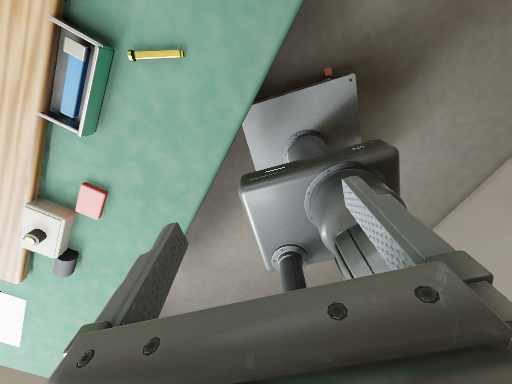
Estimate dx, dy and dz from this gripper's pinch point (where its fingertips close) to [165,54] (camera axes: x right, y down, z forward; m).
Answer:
(-0.175, -0.276, 0.282)

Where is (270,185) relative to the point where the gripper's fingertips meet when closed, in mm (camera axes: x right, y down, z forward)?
(28, -28, 325)

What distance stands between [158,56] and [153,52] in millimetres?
11

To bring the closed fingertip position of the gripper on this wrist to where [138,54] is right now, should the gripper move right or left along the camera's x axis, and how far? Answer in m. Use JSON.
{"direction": "left", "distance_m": 0.226}

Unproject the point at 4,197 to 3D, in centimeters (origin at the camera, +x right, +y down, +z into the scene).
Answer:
(-60.3, 1.3, 54.9)

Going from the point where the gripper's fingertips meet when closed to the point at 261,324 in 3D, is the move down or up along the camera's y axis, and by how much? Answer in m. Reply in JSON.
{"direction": "down", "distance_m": 0.020}

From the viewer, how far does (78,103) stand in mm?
473

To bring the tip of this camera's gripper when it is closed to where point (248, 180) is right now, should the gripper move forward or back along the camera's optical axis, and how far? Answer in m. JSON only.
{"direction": "forward", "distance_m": 0.350}

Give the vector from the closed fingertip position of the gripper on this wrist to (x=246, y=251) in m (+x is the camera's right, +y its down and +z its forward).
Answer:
(-0.069, 0.402, 1.447)

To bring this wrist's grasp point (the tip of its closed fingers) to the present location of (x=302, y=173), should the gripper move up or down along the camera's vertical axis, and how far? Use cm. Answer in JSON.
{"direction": "up", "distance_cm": 5.2}

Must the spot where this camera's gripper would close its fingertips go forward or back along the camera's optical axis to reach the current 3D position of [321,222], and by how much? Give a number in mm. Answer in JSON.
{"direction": "forward", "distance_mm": 249}

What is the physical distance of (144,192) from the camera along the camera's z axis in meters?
0.581

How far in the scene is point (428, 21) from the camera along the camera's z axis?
3.324 ft

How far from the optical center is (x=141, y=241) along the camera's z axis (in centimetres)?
64.9

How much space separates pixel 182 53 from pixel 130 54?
9.6 centimetres

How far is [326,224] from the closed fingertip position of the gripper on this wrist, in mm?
274

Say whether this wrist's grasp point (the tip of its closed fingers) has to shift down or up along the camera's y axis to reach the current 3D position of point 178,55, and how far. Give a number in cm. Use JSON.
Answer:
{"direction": "up", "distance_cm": 27.4}

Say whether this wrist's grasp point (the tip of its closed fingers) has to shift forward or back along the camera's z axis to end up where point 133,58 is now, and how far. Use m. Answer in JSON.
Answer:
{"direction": "forward", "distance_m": 0.286}

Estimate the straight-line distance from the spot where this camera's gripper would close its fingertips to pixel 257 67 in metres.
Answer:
0.398
